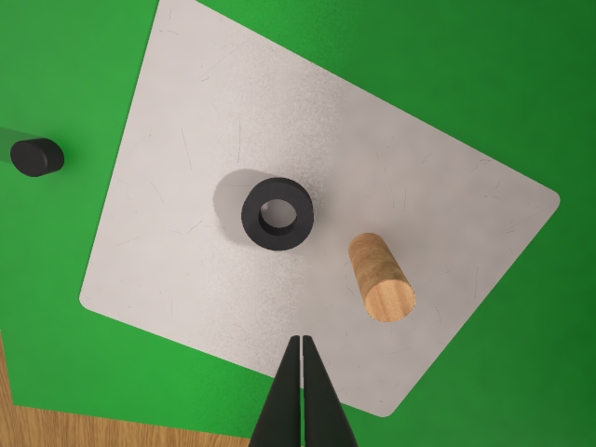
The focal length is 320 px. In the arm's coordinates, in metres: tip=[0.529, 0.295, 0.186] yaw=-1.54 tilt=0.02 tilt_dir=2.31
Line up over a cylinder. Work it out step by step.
Cylinder: pixel (380, 278)
Going straight down, the gripper lands at: (301, 214)
Offset right in the image ≈ 0.053 m
Offset up in the image ≈ -0.026 m
Image right, in the arm's axes = (cos(yaw), sin(yaw)) = (cos(-1.54), sin(-1.54)) = (0.031, -1.000)
Image up, in the arm's axes = (-sin(yaw), cos(yaw)) = (1.000, 0.031)
Move = offset right × image right + offset up × image up = 0.053 × (0.031, -1.000) + (-0.026) × (1.000, 0.031) = (-0.024, -0.054) m
New position = tip + move = (0.529, 0.295) + (-0.024, -0.054) = (0.505, 0.241) m
Length of the move = √((-0.024)² + (-0.054)²) = 0.059 m
Lined up before the move (within 0.02 m)? 0.059 ≥ 0.02, so no
